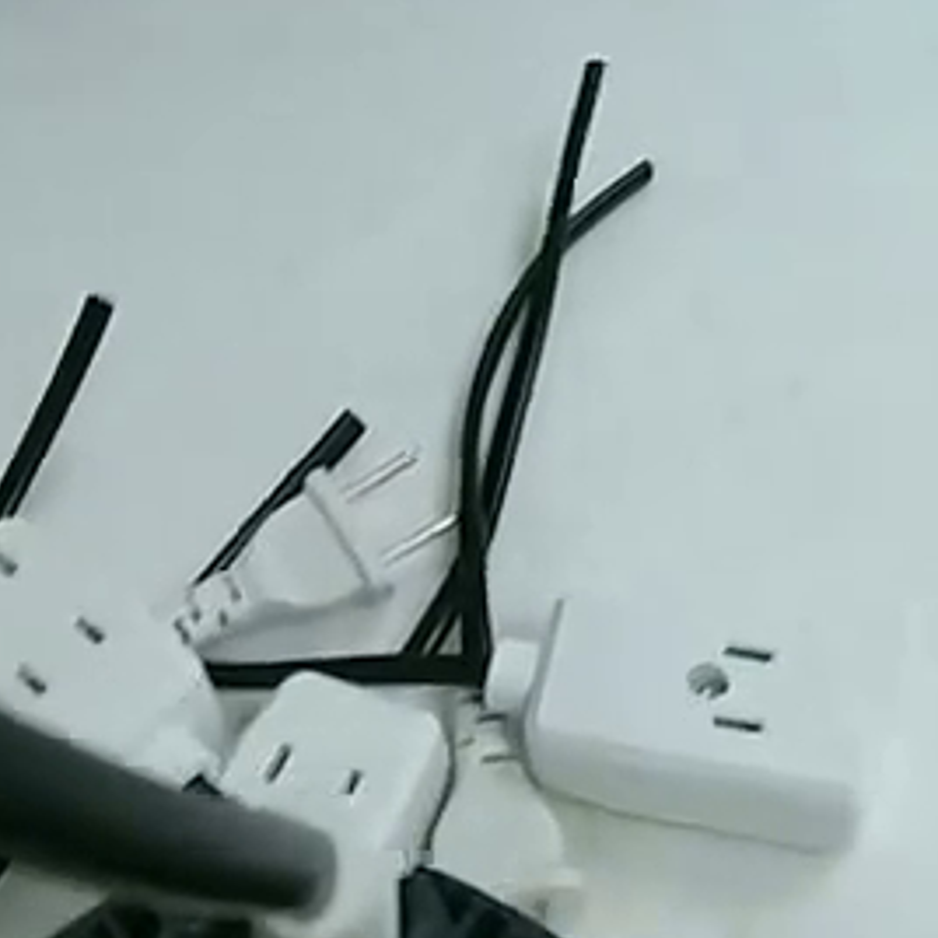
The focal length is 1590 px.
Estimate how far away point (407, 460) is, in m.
0.282
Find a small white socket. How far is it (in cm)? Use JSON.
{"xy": [334, 768], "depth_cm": 23.9}
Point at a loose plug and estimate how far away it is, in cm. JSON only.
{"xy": [299, 551], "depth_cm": 27.3}
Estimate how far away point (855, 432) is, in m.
0.267
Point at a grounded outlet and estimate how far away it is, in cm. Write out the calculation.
Position in the image: (698, 722)
Edges: (488, 673), (865, 750)
Span in the image = sqrt((865 - 488)^2 + (750 - 673)^2) = 385 px
Physical span ≈ 5.7 cm
Distance from the camera = focal length * physical span / span in the image = 1590 * 5.7 / 385 = 23.5 cm
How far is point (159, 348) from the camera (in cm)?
31.3
